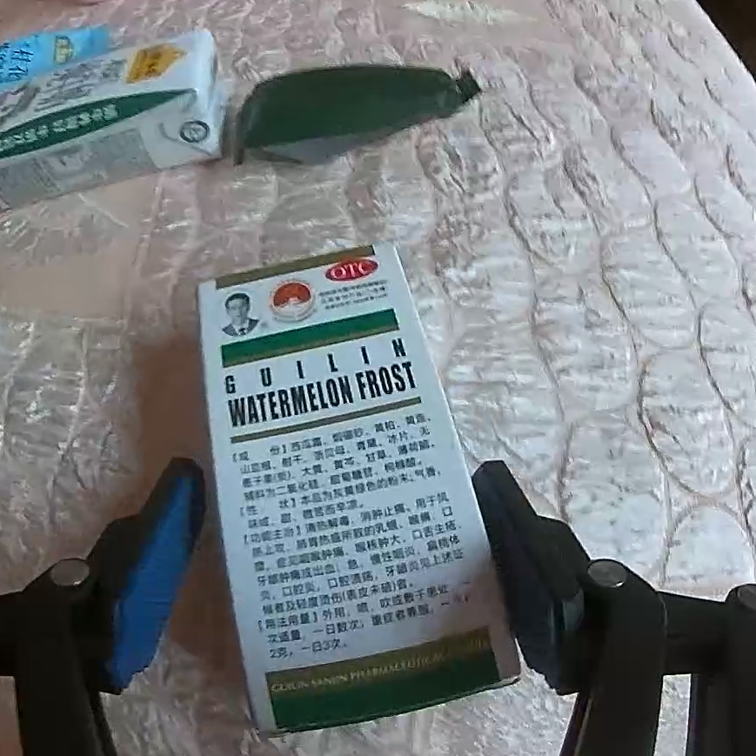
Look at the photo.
**Question:** How much jaw opening does the green-and-white box at column 355, row 542 require?
Options: 32 millimeters | 73 millimeters | 48 millimeters | 21 millimeters
**Answer:** 48 millimeters

